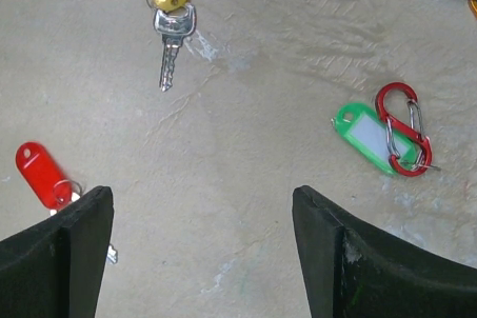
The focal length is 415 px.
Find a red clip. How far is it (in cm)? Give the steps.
Location: (406, 129)
Endpoints: (391, 83), (415, 175)
Apparent span = √((415 - 391)² + (175 - 83)²) = 95 px
Actual span ≈ 5.1 cm
Depth = focal length × actual span / apparent span = 415 × 5.1 / 95 = 22.3 cm
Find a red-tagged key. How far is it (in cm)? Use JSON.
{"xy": [42, 172], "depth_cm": 26.0}
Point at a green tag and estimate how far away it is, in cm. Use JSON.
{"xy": [362, 137], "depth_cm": 22.7}
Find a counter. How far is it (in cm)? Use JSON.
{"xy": [261, 314], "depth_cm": 24.1}
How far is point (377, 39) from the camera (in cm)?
22.9
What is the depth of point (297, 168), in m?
0.237
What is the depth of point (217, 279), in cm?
24.5
